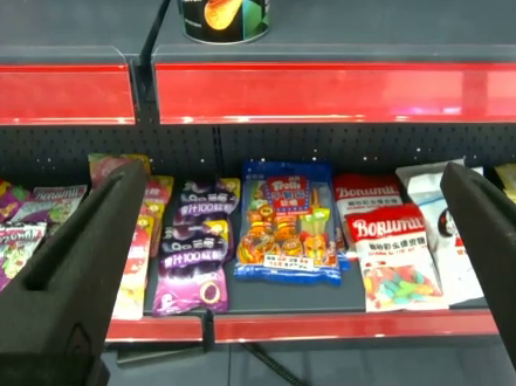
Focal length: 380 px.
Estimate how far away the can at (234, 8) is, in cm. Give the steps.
Actual size ≈ 6.1 cm
Edge pixels: (179, 8), (268, 8)
Size in the image = 268 − 179 = 89 px
Depth = focal length × actual size ÷ size in the image = 380 × 6.1 ÷ 89 = 26.0 cm
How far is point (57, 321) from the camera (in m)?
0.076
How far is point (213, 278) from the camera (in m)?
0.568
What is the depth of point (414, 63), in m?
0.252
